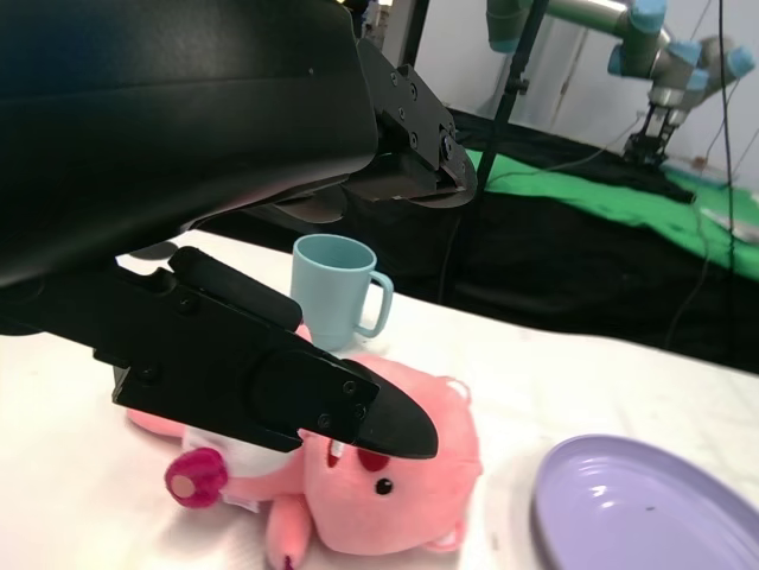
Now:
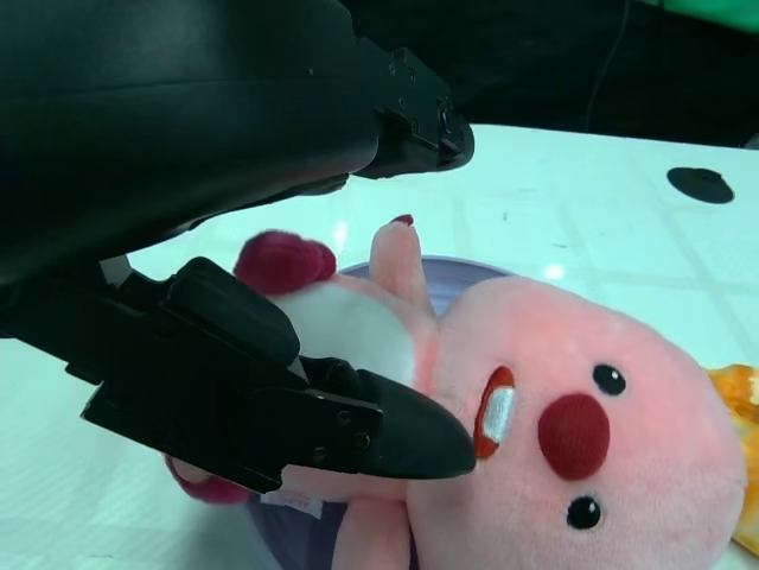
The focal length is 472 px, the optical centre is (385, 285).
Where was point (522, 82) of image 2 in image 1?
[616, 301]
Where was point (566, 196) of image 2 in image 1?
[688, 406]
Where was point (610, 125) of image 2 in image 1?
[686, 346]
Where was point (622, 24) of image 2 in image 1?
[699, 274]
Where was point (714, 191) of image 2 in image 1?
out of view
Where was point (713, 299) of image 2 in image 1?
out of view
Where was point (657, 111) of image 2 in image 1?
[726, 342]
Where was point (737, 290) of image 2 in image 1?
out of view
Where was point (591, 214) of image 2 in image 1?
[711, 424]
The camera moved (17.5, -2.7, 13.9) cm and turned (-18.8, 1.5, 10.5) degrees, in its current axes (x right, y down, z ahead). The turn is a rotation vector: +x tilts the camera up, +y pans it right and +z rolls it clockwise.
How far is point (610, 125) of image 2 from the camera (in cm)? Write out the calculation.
In image 1: (686, 346)
Lens distortion: small
With the camera's turn undone = (686, 346) rotated by (18.8, -1.5, -10.5) degrees = (670, 134)
Disparity in x = 670 - 610 = 60 px
Pixels from centre = 670 - 385 = 285 px
Depth = (focal length * move right - pixels from centre * move ahead) / disparity = (472 * 17.5 - 285 * 13.9) / 60 = (8260 - 3961.5) / 60 = 4298.5 / 60 = 71.6 cm
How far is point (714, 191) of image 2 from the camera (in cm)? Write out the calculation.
In image 1: out of view, so can't triangulate
Estimated depth ≈ 41.5 cm
